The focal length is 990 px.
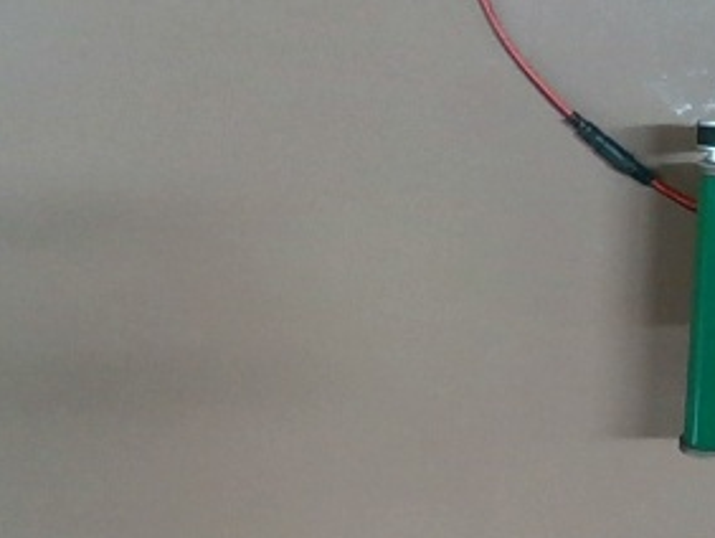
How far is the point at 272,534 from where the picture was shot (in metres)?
0.622

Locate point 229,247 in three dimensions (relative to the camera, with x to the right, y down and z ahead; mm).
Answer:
(-75, -12, 578)

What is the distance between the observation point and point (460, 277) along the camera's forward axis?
57.7 centimetres

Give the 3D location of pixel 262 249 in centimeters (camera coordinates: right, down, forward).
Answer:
(-5.5, -1.1, 57.8)

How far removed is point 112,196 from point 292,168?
0.349 feet

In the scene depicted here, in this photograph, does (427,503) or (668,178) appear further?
(427,503)

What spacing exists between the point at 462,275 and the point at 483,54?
12.6 centimetres

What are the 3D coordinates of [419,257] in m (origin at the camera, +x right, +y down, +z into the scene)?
(0.036, -0.006, 0.575)

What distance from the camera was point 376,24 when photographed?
0.544 meters

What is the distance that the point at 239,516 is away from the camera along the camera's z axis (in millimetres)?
620

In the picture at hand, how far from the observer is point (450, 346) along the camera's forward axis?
0.588m

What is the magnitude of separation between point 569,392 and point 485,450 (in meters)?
0.063

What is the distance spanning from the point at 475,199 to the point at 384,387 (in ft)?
0.415

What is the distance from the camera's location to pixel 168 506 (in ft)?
2.036

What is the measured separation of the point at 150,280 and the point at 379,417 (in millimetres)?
160

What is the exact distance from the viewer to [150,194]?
1.877 ft

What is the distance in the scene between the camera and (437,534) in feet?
2.028

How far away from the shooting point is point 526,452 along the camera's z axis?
0.603 m

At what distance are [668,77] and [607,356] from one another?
16.6 cm
